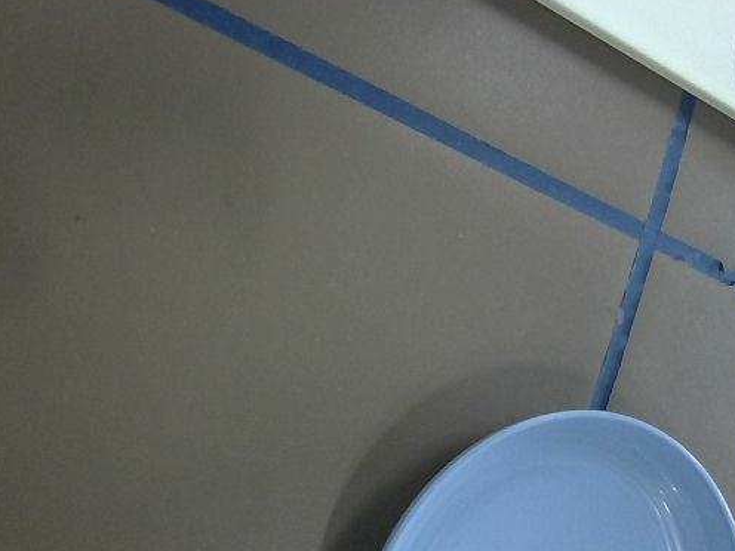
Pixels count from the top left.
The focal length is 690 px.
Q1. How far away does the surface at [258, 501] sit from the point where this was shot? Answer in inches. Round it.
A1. The surface at [258, 501] sits about 11 inches away.

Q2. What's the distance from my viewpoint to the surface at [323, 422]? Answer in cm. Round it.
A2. It's about 29 centimetres away.

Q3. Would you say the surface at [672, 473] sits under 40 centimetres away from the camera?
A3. Yes

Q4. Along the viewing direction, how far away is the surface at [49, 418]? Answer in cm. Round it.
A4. About 26 centimetres.

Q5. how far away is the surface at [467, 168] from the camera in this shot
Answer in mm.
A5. The camera is 311 millimetres from the surface at [467, 168].

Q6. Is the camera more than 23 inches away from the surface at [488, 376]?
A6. No

